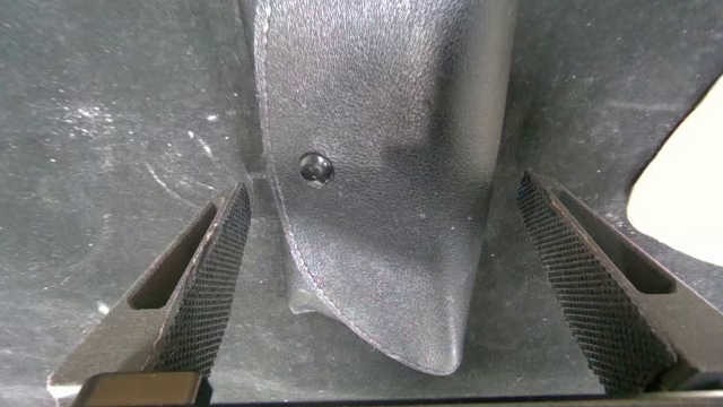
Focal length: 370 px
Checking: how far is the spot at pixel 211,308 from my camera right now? around 9.0 cm
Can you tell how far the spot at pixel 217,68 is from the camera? around 11.3 cm
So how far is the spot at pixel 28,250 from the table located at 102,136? around 6.6 cm
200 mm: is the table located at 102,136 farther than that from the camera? nope
